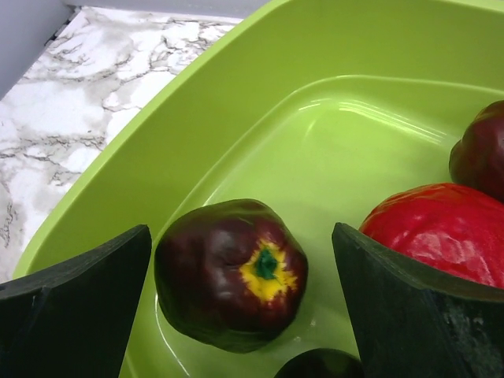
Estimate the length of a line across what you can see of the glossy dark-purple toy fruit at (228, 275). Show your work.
Physical size ≈ 7.0 cm
Edge pixels: (185, 214), (273, 339)
Apparent size = √((273 - 185)² + (339 - 214)²) = 153 px
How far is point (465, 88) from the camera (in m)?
0.18
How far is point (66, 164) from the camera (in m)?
0.28
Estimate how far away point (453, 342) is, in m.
0.06
